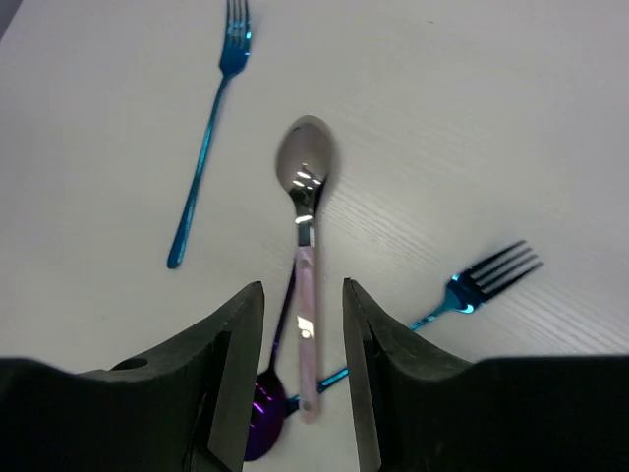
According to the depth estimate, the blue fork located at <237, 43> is 30 cm from the camera.
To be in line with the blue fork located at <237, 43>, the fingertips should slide 6 cm to the left.
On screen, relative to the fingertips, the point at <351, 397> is lower.
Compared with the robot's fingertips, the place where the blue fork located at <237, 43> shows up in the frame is higher.
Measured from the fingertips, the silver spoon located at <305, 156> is 14 cm away.
